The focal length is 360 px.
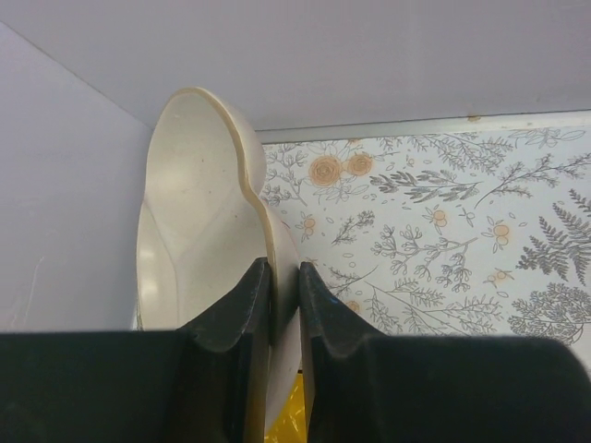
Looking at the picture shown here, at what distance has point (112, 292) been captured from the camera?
47.6 cm

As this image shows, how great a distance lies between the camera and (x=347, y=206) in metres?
0.406

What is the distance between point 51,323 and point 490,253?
0.471 meters

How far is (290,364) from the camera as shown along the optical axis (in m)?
0.131

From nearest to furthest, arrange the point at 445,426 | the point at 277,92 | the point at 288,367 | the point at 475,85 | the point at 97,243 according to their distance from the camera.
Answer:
the point at 445,426, the point at 288,367, the point at 475,85, the point at 277,92, the point at 97,243

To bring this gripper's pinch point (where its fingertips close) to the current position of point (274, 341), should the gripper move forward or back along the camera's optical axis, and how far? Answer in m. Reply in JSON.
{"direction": "back", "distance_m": 0.029}

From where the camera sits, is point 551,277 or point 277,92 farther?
point 277,92

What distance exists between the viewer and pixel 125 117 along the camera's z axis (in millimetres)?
492

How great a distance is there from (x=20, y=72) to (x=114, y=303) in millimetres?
287

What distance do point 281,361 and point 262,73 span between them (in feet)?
1.080

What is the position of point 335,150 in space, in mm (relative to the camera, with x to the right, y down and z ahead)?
(56, -88, 431)

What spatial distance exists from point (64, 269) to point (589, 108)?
0.589 m

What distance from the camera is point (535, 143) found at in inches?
14.02

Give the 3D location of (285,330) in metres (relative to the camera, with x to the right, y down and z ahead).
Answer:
(-0.001, 0.037, 0.127)

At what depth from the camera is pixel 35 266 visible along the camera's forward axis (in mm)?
386

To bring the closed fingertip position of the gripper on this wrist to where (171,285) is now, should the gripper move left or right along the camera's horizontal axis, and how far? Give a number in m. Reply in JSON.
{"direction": "left", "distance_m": 0.070}

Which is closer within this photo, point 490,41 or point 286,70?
point 490,41

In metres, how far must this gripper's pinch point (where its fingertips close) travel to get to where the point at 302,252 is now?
0.262

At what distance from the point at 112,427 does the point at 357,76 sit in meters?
0.385

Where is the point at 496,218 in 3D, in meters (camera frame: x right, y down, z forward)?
(0.203, -0.006, 0.351)

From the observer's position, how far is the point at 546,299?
31.9cm

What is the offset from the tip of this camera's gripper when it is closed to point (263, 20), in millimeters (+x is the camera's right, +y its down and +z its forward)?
(-20, -195, 162)

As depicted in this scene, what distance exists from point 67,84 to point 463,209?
46.0cm

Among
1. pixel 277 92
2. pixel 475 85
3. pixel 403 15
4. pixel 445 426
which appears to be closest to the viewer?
pixel 445 426

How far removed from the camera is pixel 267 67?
0.371 metres

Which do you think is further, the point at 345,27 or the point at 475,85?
the point at 475,85

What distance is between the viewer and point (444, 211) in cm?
36.9
